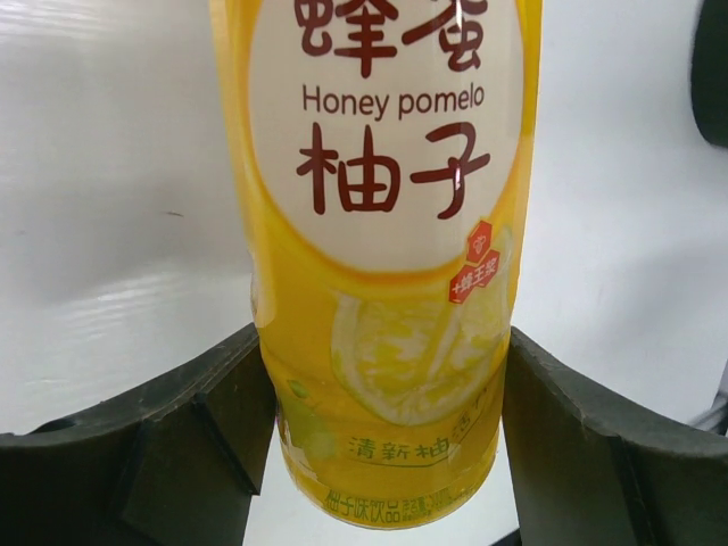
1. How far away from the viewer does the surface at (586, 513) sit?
About 7.0 cm
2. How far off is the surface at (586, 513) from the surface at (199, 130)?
About 17.7 cm
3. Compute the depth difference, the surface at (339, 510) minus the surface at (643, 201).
About -24.2 cm
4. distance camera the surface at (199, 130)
About 19.0 cm
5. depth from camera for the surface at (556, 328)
About 35.1 cm
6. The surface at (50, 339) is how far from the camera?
About 18.8 cm
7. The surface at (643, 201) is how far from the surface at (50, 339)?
About 37.6 cm
